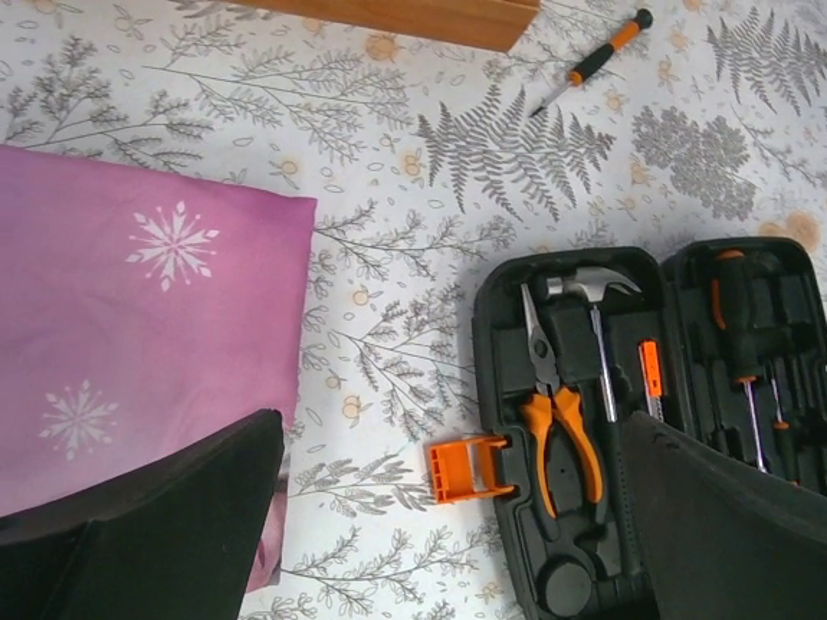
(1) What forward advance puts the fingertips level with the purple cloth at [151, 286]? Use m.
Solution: 0.116 metres in the pointing direction.
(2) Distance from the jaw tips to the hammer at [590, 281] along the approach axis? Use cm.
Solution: That'd be 19.8 centimetres.
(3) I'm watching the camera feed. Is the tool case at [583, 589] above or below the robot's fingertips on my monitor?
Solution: The tool case at [583, 589] appears below the robot's fingertips in the picture.
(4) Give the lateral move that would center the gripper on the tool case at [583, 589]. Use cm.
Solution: Approximately 8.1 centimetres right.
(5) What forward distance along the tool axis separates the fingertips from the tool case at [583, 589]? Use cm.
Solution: Something like 3.2 centimetres.
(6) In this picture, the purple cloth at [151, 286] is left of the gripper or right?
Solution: Left, no doubt.
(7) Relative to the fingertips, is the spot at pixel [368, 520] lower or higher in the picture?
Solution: The spot at pixel [368, 520] is lower in the picture.
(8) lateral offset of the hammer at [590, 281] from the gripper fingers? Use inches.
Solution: Estimate: 3.5 inches right.
